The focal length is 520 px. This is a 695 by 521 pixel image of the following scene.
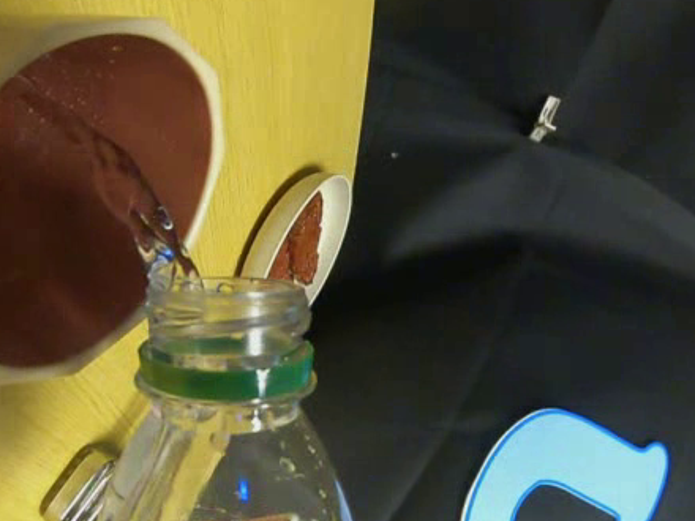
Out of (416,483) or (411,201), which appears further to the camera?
(411,201)

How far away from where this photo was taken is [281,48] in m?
0.35

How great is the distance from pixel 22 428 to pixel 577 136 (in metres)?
0.98

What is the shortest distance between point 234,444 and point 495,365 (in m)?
0.66

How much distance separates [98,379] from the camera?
12.01 inches

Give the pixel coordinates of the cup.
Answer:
(27,202)

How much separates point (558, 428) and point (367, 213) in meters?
0.49

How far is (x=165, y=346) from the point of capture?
0.08 metres

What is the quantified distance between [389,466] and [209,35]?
54.8 centimetres

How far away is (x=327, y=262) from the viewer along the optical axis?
62.4 cm

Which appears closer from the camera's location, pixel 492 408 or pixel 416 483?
pixel 416 483

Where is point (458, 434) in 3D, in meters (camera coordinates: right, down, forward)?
(0.150, 0.244, 0.614)

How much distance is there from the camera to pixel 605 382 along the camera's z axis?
2.255 ft

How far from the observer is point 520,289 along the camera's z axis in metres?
0.79

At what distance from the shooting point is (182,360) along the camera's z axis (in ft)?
0.27

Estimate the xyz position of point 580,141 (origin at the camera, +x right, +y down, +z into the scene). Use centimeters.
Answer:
(44.7, -27.6, 89.1)

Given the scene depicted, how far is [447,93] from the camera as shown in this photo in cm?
93.8

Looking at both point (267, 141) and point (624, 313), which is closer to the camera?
point (267, 141)
